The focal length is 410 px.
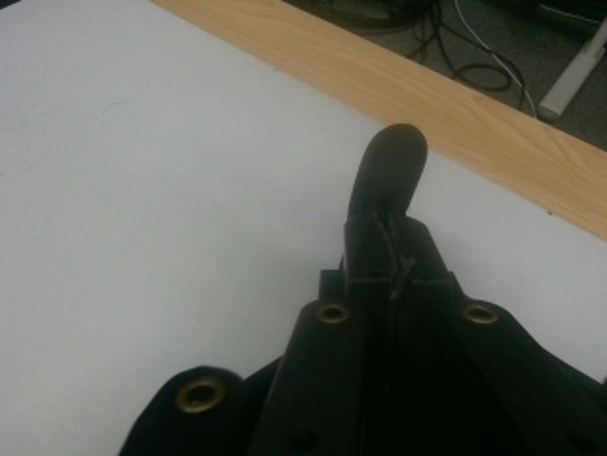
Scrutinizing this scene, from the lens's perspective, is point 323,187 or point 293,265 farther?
point 323,187

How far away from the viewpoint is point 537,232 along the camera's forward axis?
0.212m

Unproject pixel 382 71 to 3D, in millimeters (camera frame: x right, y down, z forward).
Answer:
(62, -123, 319)

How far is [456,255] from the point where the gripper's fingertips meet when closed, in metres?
0.111

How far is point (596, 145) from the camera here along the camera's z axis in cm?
108.0

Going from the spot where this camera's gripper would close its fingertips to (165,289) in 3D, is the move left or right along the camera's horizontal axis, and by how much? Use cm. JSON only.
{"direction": "left", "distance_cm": 8.2}

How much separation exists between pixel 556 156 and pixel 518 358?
26.5 centimetres

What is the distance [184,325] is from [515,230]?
173 mm

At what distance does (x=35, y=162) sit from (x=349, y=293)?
23.0cm

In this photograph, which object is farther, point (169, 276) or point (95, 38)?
point (95, 38)

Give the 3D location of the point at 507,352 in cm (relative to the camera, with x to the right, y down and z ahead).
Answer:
(3.1, 1.9, 6.0)

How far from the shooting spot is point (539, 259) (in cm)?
20.3

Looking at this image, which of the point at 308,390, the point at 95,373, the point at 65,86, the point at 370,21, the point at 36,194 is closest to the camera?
the point at 308,390

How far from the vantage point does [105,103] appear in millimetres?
267

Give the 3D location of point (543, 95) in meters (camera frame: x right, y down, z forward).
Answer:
(0.731, -0.402, 1.188)

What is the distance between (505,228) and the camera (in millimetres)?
213

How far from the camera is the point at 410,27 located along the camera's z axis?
137.3 cm

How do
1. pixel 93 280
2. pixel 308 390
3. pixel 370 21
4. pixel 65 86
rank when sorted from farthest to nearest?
1. pixel 370 21
2. pixel 65 86
3. pixel 93 280
4. pixel 308 390

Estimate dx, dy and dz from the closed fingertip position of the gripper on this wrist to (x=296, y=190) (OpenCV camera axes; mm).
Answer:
(-22, -27, 117)

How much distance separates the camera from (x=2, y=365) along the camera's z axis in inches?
7.07

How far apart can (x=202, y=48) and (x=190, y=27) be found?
28mm

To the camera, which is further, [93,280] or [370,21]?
[370,21]

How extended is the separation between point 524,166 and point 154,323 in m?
0.243

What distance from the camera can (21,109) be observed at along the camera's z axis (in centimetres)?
26.4

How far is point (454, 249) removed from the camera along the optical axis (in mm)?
207

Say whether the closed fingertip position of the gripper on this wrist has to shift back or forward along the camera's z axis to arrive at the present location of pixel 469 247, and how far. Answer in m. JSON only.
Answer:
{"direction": "forward", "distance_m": 0.096}

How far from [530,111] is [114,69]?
120.1 centimetres
